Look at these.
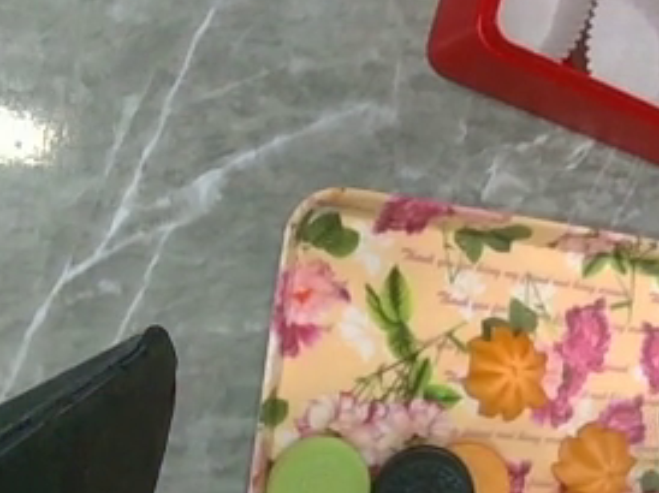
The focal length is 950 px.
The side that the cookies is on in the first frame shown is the right.
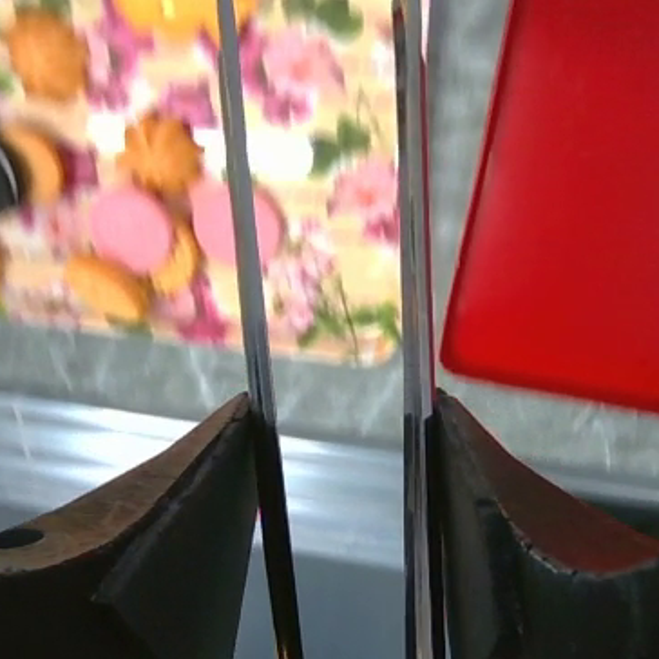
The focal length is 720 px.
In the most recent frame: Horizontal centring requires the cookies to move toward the right.
